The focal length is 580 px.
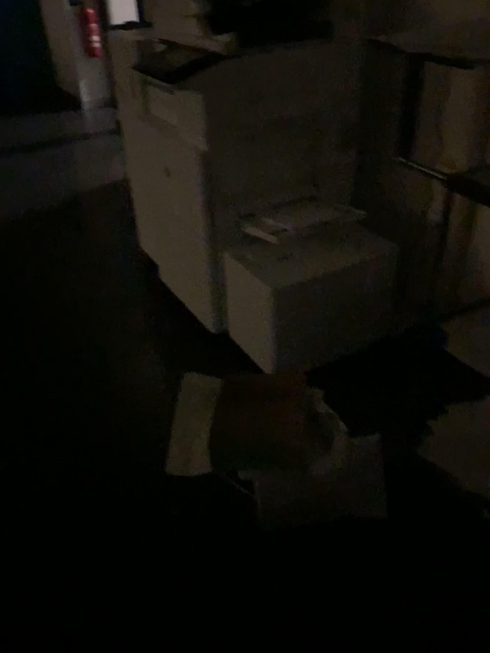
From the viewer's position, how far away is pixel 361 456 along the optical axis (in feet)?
5.56

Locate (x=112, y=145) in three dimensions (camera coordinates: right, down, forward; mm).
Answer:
(-1034, -1415, 4563)

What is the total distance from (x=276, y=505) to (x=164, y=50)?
1.66 meters

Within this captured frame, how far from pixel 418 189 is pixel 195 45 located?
94 centimetres

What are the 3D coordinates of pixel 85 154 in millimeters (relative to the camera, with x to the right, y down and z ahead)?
(-1222, -1323, 4470)

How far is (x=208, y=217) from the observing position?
2.05m

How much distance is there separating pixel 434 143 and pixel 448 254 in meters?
0.42

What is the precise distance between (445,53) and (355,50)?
385mm

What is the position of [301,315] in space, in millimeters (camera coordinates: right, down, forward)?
(184, -37, 1904)

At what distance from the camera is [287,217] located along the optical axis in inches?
80.0

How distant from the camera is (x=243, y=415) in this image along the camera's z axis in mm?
1572

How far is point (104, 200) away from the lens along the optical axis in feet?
11.8

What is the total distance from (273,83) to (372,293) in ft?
2.64

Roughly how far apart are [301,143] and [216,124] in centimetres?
31

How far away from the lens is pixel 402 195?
224 centimetres

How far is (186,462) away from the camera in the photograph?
1516 mm

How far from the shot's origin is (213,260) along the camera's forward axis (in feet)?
6.82

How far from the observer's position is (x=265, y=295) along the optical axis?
1963 millimetres
